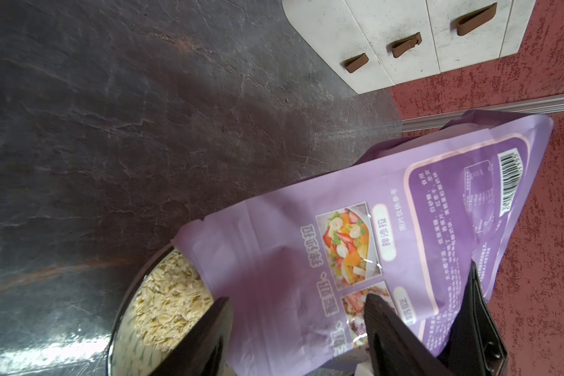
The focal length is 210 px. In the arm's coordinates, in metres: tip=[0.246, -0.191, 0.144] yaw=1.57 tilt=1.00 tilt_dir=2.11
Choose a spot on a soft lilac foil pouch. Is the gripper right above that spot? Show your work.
Soft lilac foil pouch: at (420, 209)
Spot straight below the gripper: (279, 297)
Offset right in the image ≈ 0.068 m
Offset up in the image ≈ 0.037 m
Image right, in the arm's axes = (cos(yaw), sin(yaw)) = (cos(1.57), sin(1.57)) = (0.001, 1.000)
Image up, in the arm's axes = (-sin(yaw), cos(yaw)) = (-1.000, 0.001)
Move = offset right × image right + offset up × image up = 0.068 × (0.001, 1.000) + 0.037 × (-1.000, 0.001) = (-0.037, 0.068) m
Goal = tip + move = (0.246, -0.191) + (-0.037, 0.068) = (0.209, -0.123) m
Length of the move = √((-0.037)² + 0.068²) = 0.077 m
Lined up (within 0.02 m)? 0.077 ≥ 0.02, so no
